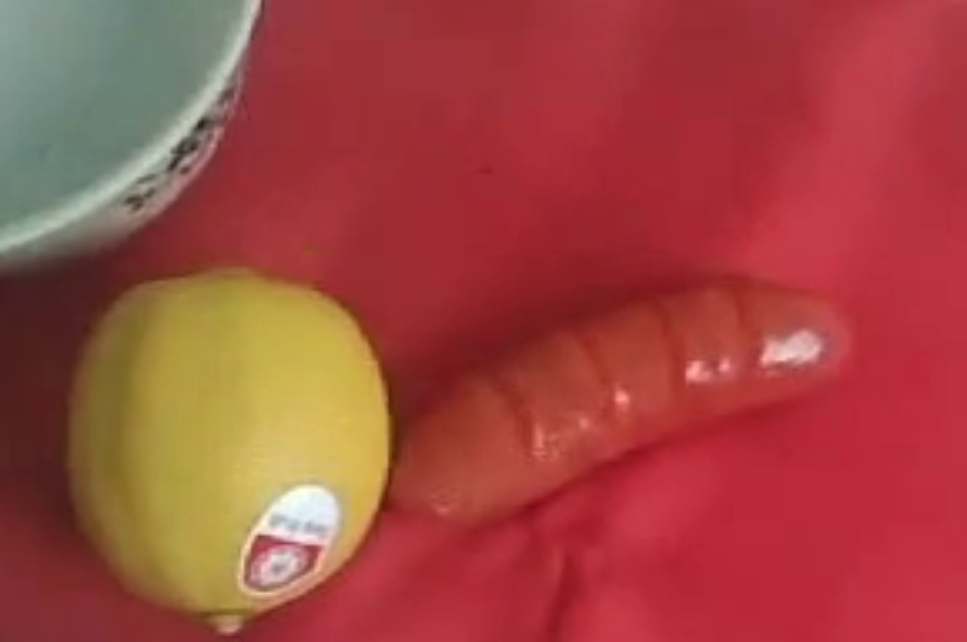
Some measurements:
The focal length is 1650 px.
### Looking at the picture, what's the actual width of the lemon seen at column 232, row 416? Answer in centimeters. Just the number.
5.5

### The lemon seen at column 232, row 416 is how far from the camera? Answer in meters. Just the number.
0.283

